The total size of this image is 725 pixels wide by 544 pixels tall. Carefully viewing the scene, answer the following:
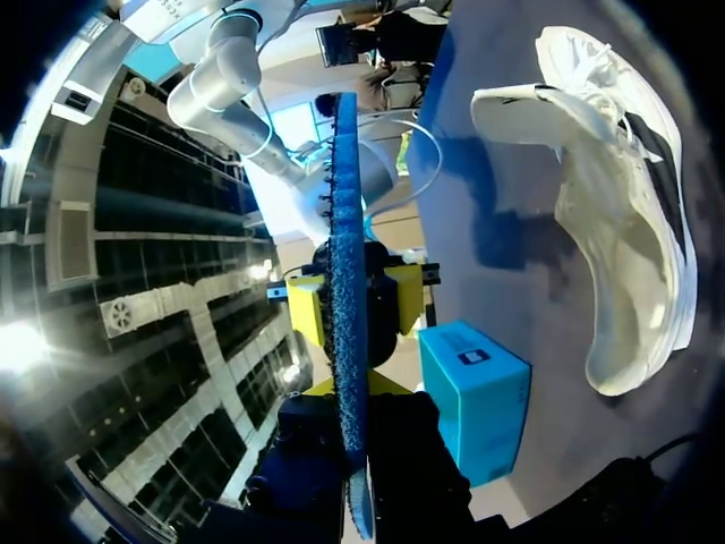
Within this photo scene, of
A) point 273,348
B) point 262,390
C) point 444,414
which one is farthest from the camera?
point 273,348

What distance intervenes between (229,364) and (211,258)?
2367mm

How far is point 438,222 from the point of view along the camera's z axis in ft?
2.341

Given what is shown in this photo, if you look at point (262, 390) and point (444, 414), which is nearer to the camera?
point (444, 414)

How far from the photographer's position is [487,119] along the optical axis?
90mm

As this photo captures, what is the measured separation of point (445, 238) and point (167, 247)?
4832 millimetres

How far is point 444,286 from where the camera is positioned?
78.1cm

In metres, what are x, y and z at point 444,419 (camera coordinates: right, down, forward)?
(0.265, 0.447, 0.626)

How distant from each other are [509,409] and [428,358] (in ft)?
1.197

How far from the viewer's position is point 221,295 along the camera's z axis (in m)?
4.730

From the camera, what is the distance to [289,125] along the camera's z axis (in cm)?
147.6

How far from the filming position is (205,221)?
4494mm

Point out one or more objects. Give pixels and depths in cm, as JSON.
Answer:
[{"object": "insole", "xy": [347, 227], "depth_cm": 6.6}]

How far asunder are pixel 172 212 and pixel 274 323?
4.021 m

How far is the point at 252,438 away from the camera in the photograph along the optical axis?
14.284ft

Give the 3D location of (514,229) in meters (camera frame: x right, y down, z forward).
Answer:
(0.248, -0.077, 0.322)

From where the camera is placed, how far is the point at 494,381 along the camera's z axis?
31.3cm

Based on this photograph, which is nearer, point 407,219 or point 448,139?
point 448,139
